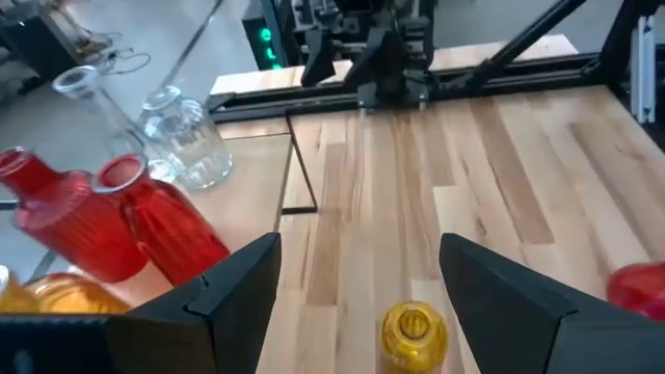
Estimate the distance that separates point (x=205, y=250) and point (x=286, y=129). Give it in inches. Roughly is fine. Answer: 16 in.
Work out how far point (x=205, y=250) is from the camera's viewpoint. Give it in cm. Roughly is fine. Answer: 28 cm.
